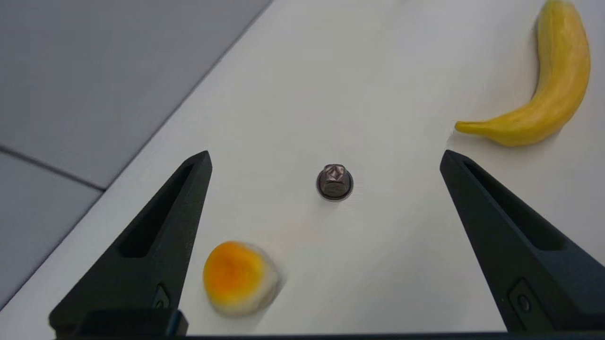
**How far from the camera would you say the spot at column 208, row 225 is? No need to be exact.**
It's about 12 inches away.

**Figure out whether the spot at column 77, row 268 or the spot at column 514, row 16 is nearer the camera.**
The spot at column 77, row 268 is closer.

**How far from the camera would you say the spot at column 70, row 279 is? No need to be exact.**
Somewhere near 12 inches.

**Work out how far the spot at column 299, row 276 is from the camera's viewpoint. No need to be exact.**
Close to 11 inches.

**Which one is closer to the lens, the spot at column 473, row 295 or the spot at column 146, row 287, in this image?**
That would be the spot at column 146, row 287.

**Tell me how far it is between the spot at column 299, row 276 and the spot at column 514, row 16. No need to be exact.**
15 inches

